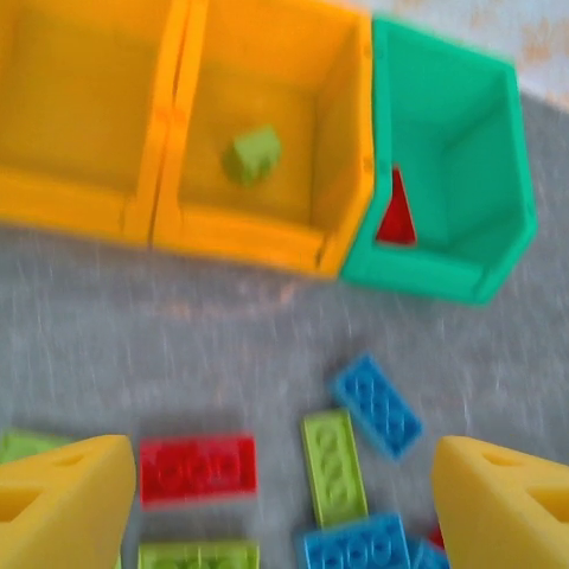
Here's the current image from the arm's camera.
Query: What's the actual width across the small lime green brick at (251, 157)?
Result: 43 millimeters
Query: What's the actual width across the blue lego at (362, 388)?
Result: 34 millimeters
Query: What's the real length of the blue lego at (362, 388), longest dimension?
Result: 63 millimeters
